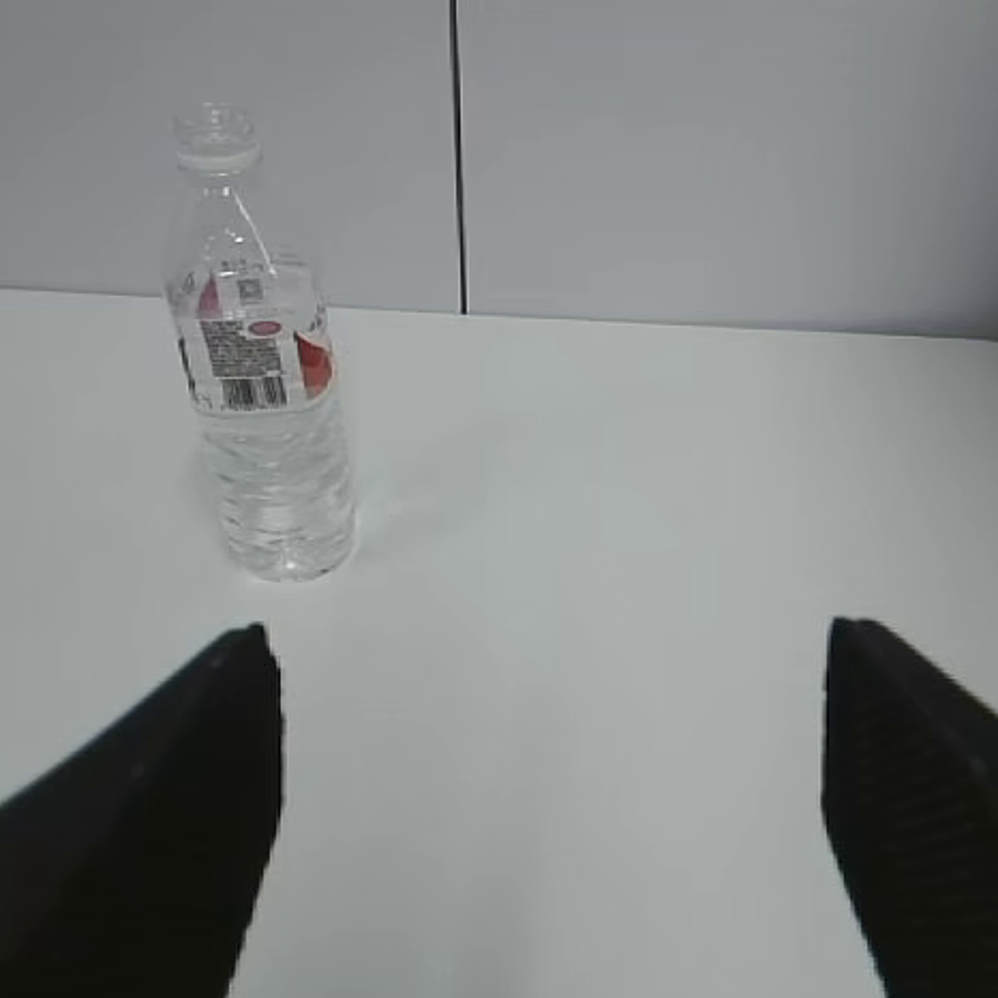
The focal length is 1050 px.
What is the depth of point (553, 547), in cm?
54.0
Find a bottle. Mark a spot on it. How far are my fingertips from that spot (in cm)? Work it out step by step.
Where the fingertips would meet: pixel (549, 695), depth ≈ 12.1 cm
Bottle: pixel (243, 294), depth ≈ 43.1 cm
Ahead = object depth - fingertip depth = 43.1 - 12.1 = 31.0 cm
Right of the fingertips ≈ -12.8 cm
Down from the fingertips ≈ -9.9 cm
Total distance = √(ahead² + right² + down²) = √(31.0² + (-12.8)² + (-9.9)²) = 35.0 cm
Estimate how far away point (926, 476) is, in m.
0.601
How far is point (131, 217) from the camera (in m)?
0.694
